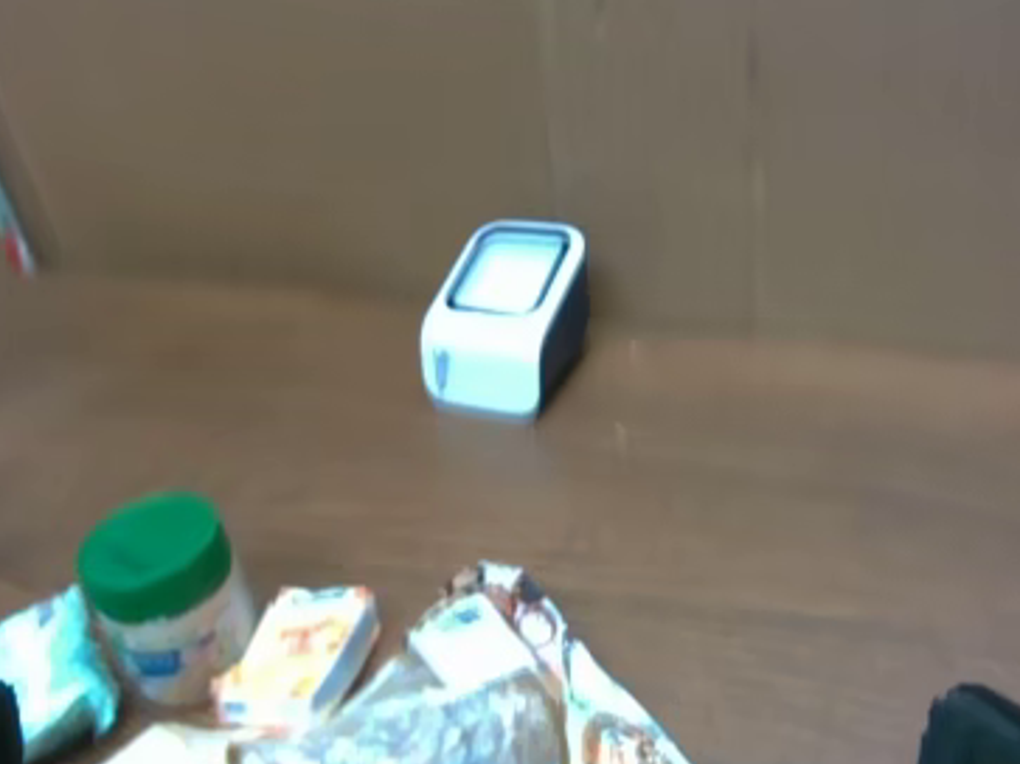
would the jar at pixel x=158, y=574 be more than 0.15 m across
No
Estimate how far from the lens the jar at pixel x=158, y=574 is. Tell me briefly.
The range from the camera to the jar at pixel x=158, y=574 is 40 cm.
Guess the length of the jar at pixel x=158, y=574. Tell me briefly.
In real life, the jar at pixel x=158, y=574 is about 9 cm long.
